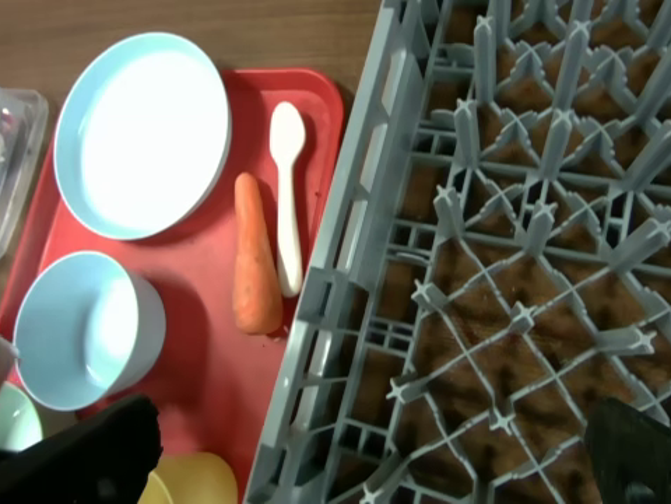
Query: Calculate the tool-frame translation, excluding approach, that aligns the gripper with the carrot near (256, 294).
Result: Move 0.083 meters to the left and 0.090 meters down.
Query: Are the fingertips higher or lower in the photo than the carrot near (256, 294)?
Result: In the photo, the fingertips appear lower than the carrot near (256, 294).
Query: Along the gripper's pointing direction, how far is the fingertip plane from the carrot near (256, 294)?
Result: Close to 0.206 meters.
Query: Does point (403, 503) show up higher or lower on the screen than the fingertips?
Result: In the image, point (403, 503) appears lower than the fingertips.
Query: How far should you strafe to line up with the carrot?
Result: That's 0.083 meters to the left.
